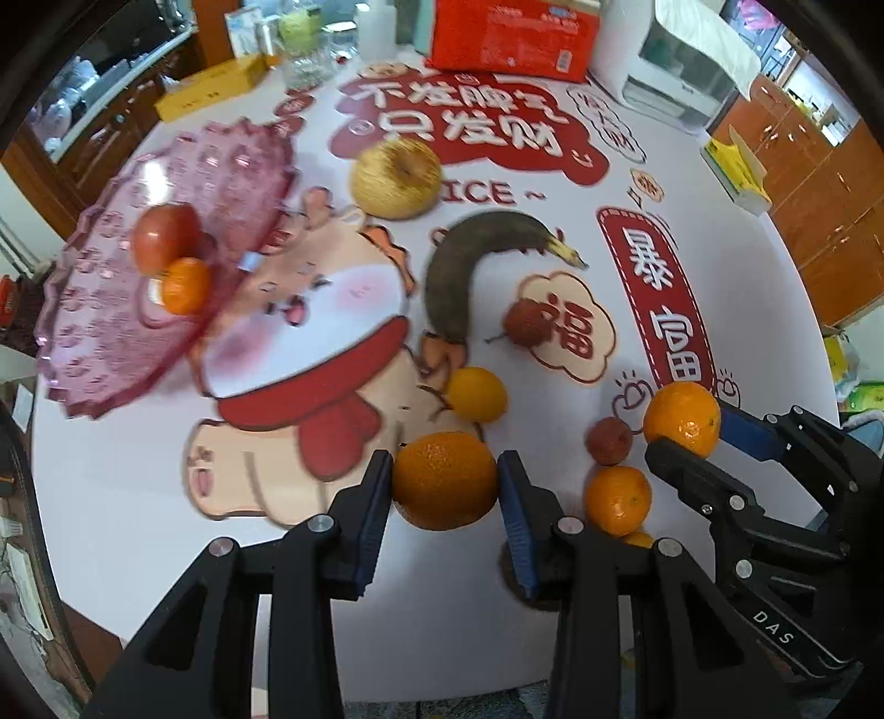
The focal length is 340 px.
Question: In the camera's view, should the gripper head right or left to get from the mandarin at pixel (185, 285) to the blackened banana?
Answer: Right

Question: Shifting the blackened banana which way, right or left in the camera view, would widen the horizontal gap between it and the apple?
Answer: Right

Question: With the origin at the apple and x increasing to the right in the image, is the russet pear's x coordinate positive or negative?
Answer: Positive

